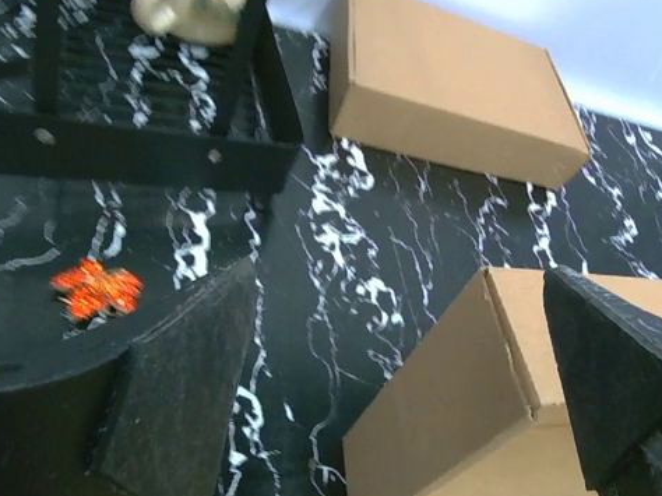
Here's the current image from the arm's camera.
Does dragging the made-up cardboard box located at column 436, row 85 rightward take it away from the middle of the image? yes
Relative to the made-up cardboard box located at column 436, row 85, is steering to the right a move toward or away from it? toward
